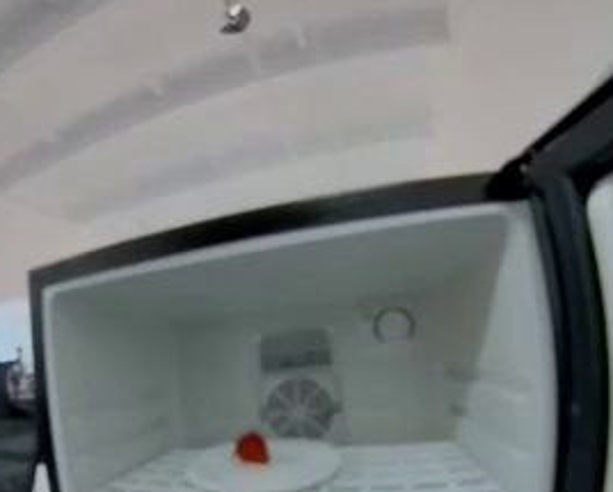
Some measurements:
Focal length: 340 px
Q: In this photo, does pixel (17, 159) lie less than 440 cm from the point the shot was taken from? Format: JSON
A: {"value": true}
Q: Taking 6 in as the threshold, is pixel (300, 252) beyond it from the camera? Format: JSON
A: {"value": true}
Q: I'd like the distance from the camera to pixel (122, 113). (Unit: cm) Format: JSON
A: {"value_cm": 235}
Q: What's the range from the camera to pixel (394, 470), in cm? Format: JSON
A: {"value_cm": 28}
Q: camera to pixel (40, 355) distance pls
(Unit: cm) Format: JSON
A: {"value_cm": 23}
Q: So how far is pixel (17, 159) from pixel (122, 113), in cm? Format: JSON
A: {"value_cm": 109}
